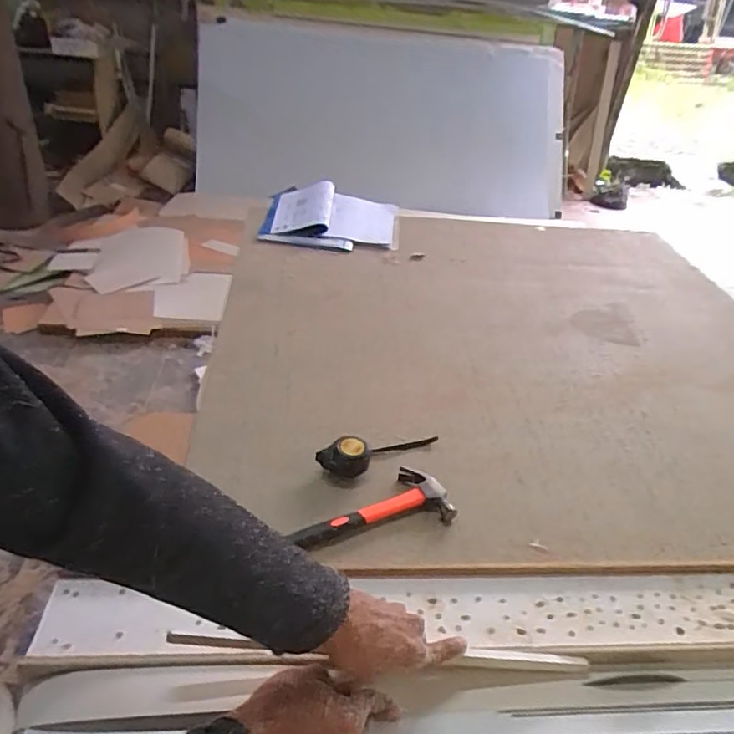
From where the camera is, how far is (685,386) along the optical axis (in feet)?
3.418

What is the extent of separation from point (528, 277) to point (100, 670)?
43.75 inches

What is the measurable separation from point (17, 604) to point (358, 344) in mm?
1100

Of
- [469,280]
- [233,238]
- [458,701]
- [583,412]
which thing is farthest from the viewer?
[233,238]

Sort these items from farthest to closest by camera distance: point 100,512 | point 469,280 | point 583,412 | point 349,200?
point 349,200, point 469,280, point 583,412, point 100,512

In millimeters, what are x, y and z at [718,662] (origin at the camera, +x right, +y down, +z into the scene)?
(384, 322, 623)

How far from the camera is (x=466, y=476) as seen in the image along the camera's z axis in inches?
32.95

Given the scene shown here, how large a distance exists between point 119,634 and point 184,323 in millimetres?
1853

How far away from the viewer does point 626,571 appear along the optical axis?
0.697 metres

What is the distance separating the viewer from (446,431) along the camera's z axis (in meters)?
0.892

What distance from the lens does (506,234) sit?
1.539 metres

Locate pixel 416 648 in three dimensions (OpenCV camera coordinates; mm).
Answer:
(45, 252, 512)

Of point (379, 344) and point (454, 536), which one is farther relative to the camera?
point (379, 344)

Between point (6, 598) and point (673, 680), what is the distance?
1.479 m

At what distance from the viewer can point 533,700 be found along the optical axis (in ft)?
1.908

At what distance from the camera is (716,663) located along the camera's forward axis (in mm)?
623

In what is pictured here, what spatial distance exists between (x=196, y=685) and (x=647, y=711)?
1.477 ft

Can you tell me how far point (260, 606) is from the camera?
43.4 centimetres

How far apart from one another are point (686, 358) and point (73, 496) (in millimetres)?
1142

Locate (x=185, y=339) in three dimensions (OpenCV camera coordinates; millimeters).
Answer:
(-720, -108, 2261)

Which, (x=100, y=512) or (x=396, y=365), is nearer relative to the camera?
(x=100, y=512)

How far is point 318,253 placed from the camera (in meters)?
1.357

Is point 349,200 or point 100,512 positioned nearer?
point 100,512
